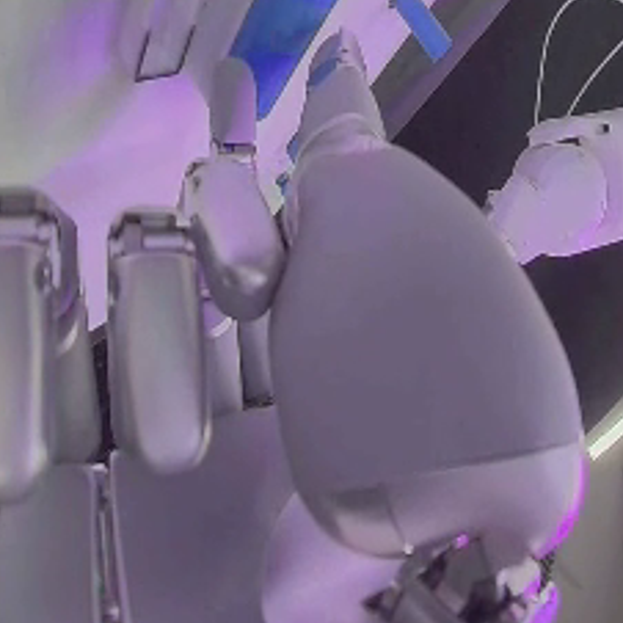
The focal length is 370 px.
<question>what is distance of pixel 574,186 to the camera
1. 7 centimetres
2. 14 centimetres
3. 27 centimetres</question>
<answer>3</answer>
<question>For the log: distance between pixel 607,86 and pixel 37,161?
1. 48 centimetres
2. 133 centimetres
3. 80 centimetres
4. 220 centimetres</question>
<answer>3</answer>
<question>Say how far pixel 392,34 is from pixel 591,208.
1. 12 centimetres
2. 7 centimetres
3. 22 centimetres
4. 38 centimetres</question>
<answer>3</answer>
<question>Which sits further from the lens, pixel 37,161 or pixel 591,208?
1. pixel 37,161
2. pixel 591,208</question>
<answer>2</answer>
